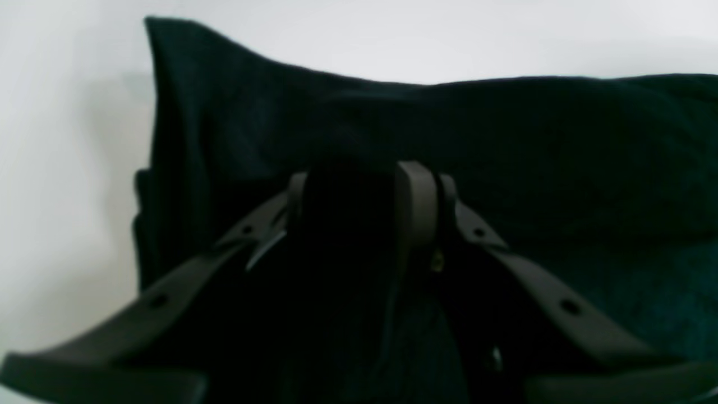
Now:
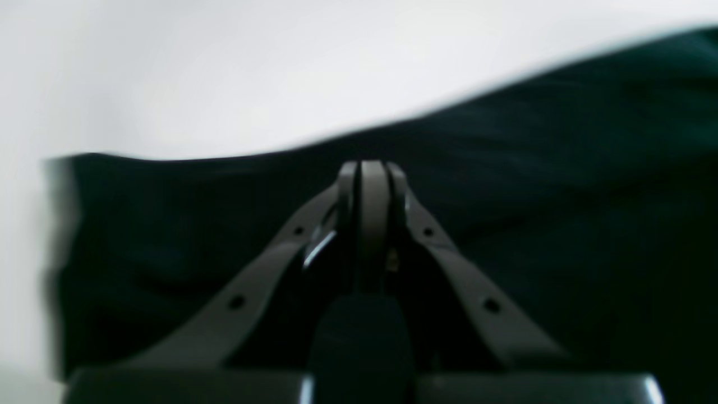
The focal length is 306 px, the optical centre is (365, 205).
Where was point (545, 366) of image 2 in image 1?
on the gripper
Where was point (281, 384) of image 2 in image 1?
on the gripper
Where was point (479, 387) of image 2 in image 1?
on the gripper
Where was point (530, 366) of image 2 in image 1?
on the gripper
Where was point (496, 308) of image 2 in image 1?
on the gripper
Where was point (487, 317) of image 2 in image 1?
on the gripper
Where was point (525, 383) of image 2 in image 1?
on the gripper
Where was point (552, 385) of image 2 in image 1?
on the gripper
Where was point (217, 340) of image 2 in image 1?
on the gripper
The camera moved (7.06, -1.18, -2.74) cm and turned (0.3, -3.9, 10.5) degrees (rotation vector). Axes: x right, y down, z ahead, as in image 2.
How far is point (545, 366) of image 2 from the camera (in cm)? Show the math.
Match in image 1: it moves with the camera, so can't triangulate
Depth by eye ≈ 4.8 cm
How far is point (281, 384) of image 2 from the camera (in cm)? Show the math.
Match in image 1: it moves with the camera, so can't triangulate
Depth by eye ≈ 4.1 cm
